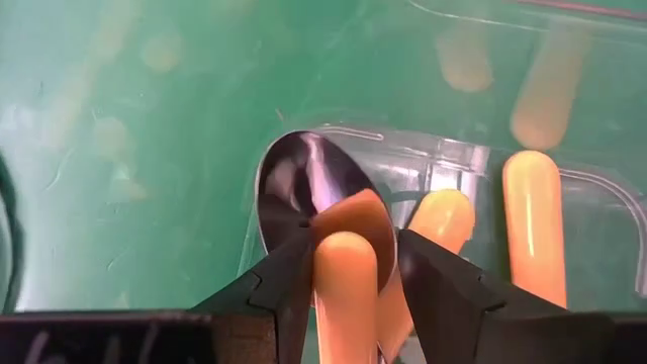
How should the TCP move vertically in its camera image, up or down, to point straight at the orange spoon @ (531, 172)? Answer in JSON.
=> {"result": "up"}
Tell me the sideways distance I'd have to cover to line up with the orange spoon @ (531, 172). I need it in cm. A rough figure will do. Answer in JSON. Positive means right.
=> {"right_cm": 6}
